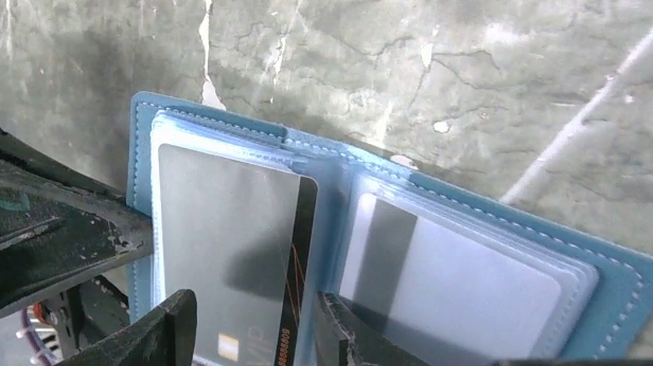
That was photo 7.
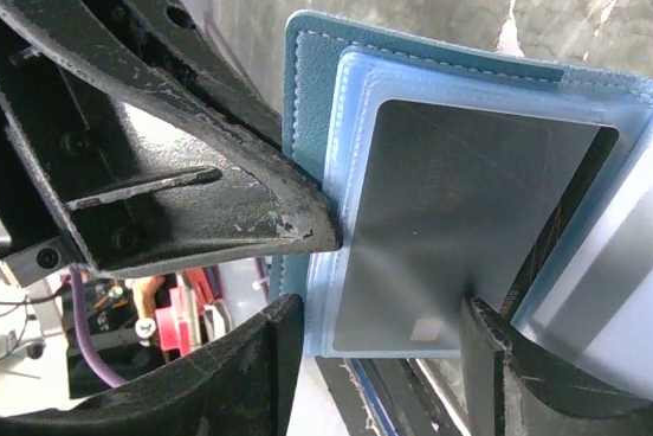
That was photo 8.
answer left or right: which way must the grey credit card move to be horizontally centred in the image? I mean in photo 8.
Left
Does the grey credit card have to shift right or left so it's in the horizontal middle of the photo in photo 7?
Right
